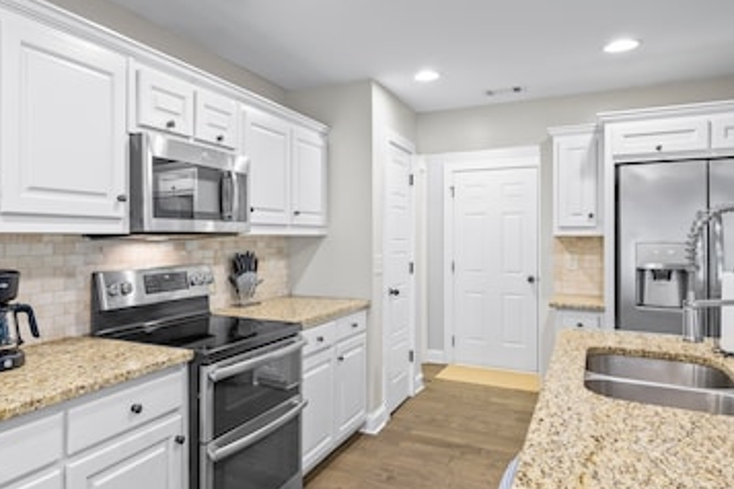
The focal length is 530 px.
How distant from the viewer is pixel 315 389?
3.05 m

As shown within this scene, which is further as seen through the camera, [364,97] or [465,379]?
[465,379]

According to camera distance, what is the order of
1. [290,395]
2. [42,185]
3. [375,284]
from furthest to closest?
[375,284]
[290,395]
[42,185]

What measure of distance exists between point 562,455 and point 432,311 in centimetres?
455

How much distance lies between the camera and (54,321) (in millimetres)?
2064

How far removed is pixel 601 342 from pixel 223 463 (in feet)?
5.12

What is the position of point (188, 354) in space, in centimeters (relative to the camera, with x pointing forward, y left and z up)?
(194, 68, -41)

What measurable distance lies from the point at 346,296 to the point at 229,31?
1927mm

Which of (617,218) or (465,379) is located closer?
(617,218)

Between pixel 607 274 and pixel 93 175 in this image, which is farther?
pixel 607 274

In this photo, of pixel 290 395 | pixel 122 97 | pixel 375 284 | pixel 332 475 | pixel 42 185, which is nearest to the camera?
pixel 42 185

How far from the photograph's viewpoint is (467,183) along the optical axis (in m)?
5.35

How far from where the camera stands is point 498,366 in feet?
18.0

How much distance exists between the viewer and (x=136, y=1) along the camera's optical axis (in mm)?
2394

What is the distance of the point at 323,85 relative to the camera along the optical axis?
3910 millimetres

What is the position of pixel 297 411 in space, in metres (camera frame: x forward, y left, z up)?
(2.63, 0.37, -0.82)

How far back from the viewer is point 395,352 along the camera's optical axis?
4289mm

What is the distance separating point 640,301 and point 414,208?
1.80 meters

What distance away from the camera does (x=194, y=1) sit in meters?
2.43

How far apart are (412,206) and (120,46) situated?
3.02 m

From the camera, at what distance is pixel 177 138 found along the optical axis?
7.62 feet

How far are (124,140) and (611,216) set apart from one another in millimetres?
3196

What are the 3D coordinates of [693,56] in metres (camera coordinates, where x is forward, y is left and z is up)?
(3.75, -2.03, 1.21)
